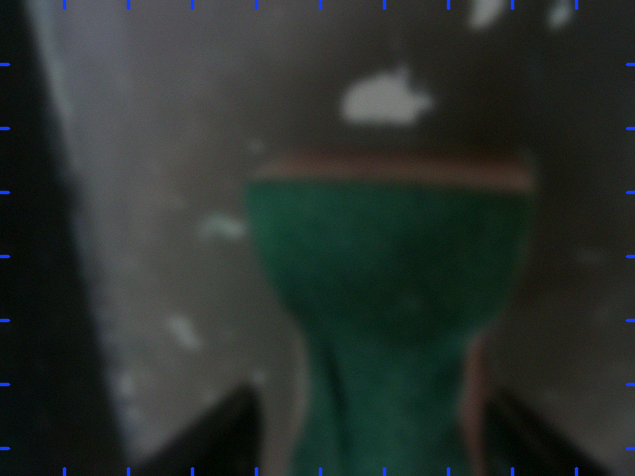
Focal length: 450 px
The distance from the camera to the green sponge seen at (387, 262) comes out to 8.5 cm.
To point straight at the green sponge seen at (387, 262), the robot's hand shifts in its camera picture up.
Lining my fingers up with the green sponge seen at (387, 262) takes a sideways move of 0.4 cm right.
